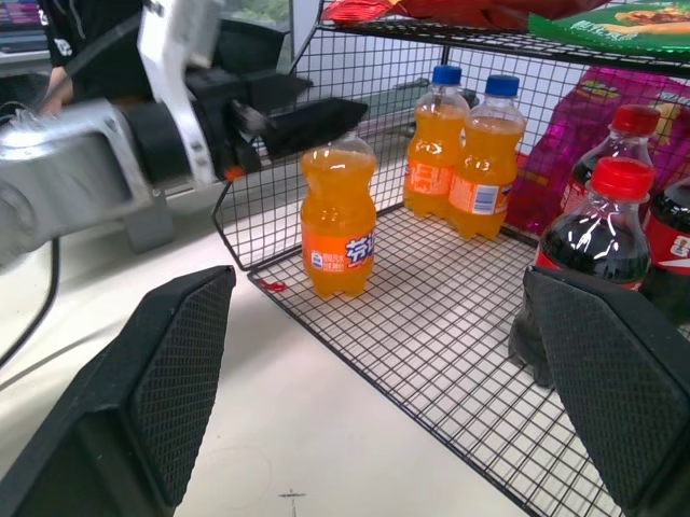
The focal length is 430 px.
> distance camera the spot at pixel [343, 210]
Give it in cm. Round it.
The camera is 31 cm from the spot at pixel [343, 210].
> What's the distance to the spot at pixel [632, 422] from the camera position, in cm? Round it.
Maybe 7 cm.
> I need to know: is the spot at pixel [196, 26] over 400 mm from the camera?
nope
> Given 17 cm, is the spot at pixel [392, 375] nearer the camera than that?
nope
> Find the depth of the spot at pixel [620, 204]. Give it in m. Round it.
Approximately 0.24 m.
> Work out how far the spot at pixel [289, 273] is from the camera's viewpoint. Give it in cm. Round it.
Somewhere near 40 cm.
